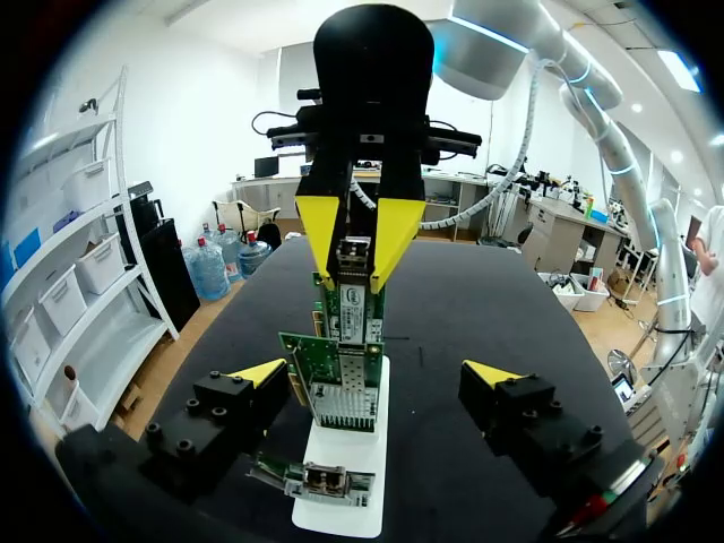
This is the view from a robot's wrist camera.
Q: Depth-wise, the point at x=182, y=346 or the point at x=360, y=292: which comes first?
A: The point at x=360, y=292.
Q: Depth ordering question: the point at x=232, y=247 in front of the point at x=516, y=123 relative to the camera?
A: Yes.
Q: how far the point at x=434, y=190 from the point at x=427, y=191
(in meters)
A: 0.10 m.
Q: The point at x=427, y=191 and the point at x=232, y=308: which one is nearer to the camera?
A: The point at x=232, y=308.
